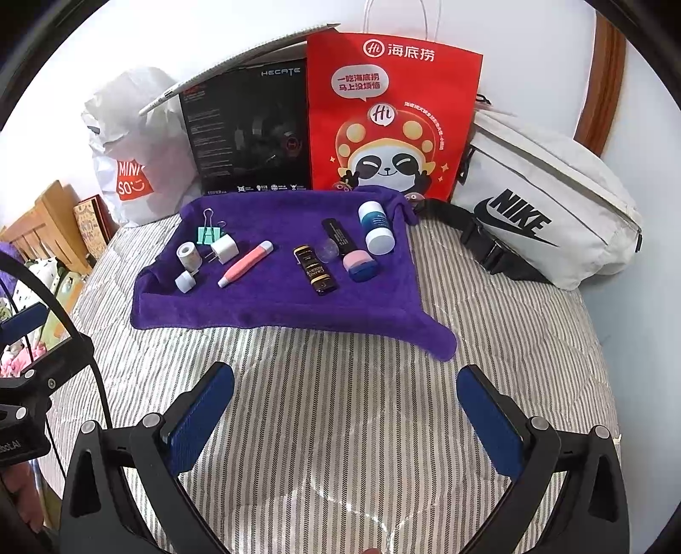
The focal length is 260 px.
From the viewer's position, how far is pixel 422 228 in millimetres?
384

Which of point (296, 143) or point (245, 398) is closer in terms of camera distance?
point (245, 398)

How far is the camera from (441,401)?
230 millimetres

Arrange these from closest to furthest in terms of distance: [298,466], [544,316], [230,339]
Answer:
[298,466]
[230,339]
[544,316]

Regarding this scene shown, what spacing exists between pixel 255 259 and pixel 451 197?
12.74 inches

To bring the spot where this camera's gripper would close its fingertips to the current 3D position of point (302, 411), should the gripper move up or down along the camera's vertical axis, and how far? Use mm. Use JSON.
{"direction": "down", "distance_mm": 78}

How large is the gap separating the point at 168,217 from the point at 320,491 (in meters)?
0.506

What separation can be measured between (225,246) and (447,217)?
0.330m

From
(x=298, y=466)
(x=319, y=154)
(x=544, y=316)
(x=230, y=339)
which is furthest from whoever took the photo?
(x=319, y=154)

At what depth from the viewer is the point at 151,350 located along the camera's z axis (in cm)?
25.2

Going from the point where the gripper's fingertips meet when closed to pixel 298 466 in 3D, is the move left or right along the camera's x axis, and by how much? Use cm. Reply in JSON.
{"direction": "left", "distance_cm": 4.4}

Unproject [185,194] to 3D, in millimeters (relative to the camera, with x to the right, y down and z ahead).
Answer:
(-302, -177, 401)

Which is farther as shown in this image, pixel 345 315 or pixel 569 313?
pixel 569 313

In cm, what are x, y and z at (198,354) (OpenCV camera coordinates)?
(-16.5, 7.3, 25.5)

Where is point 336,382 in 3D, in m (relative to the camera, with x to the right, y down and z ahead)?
(-0.009, 0.091, 0.245)

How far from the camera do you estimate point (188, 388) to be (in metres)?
0.229

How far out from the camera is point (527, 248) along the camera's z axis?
0.320 m

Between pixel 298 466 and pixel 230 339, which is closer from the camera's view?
pixel 298 466

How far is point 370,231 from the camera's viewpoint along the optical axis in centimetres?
32.8

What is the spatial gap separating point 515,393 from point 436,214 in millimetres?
279

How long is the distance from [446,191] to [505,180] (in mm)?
106

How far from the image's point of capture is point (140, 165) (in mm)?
276

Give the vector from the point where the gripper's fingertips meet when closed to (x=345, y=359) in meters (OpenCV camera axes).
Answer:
(-0.001, 0.034, 0.129)

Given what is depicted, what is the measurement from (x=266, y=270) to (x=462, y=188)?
0.323 meters

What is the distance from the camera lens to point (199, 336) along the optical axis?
0.881 feet

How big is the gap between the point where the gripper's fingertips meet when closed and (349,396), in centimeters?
12.5

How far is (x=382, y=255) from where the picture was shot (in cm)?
33.8
